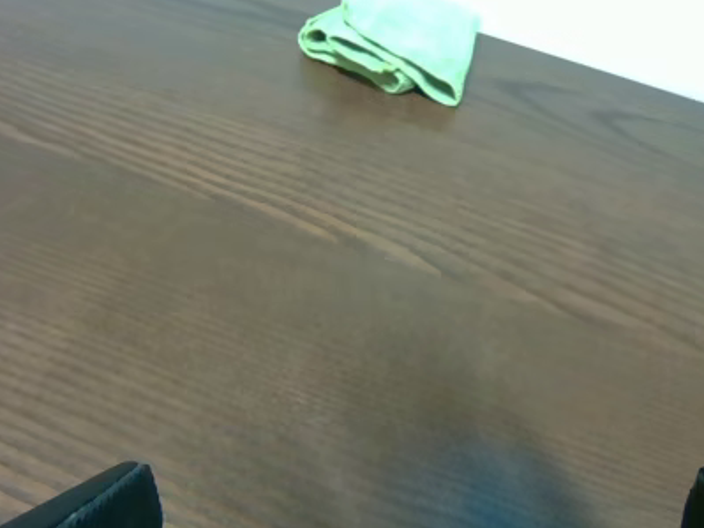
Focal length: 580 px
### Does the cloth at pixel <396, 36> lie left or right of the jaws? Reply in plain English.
Aligning the TCP with the cloth at pixel <396, 36> requires a shift to the left.

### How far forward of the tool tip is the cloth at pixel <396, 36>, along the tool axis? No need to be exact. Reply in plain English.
Along the tool axis, the cloth at pixel <396, 36> sits beyond the tool tip by 41 centimetres.

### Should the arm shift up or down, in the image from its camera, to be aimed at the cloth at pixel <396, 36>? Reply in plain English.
In the camera picture, the vertical way to aim at the cloth at pixel <396, 36> is up.

